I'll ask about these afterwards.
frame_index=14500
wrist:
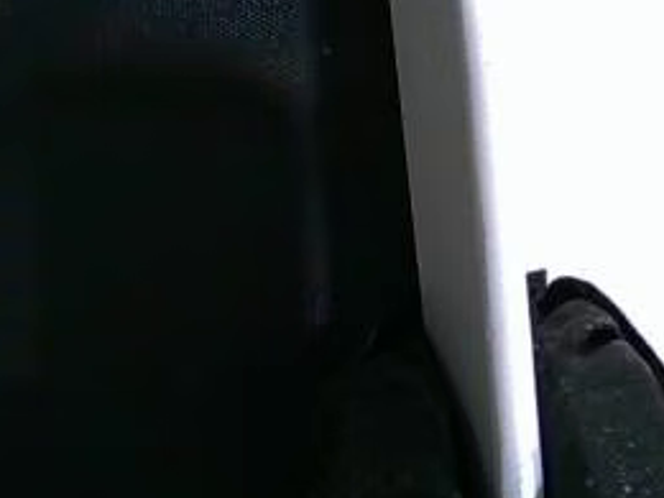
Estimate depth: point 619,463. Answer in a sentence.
It's 6.7 cm away.
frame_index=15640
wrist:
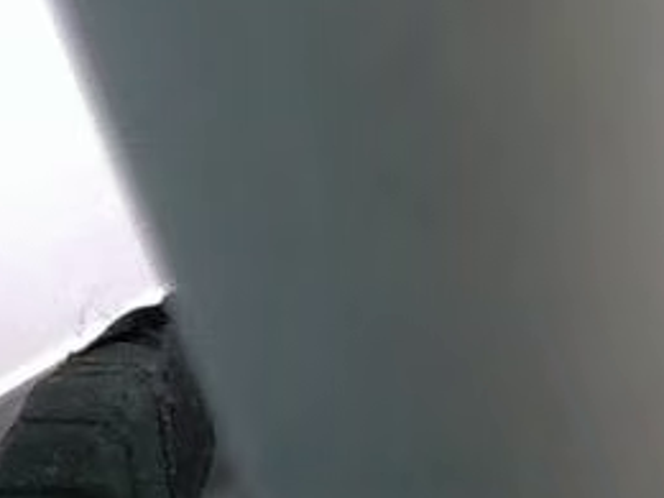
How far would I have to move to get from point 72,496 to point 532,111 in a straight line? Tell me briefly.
approx 3.8 cm
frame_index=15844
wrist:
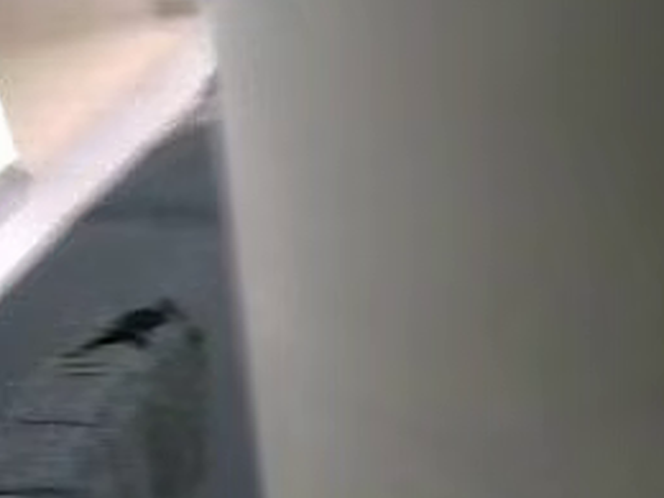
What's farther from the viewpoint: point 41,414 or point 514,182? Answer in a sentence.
Point 41,414 is further.
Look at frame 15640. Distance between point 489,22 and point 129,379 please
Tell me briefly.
Around 3.9 cm.
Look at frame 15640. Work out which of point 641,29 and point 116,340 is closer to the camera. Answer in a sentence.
I'd say point 641,29.
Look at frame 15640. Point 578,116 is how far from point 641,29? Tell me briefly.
Somewhere around 0.6 cm.
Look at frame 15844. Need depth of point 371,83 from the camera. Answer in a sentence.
It's roughly 5.2 cm from the lens.
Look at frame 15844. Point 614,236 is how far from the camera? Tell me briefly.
Estimated at 4.8 cm.
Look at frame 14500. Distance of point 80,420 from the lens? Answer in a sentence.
The depth is 9.8 cm.
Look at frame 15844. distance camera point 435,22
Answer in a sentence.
The depth is 4.8 cm.
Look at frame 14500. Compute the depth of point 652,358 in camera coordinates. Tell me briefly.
About 7.7 cm from the camera.
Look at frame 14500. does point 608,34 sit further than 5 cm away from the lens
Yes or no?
yes
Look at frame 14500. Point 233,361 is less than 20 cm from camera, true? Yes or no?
yes
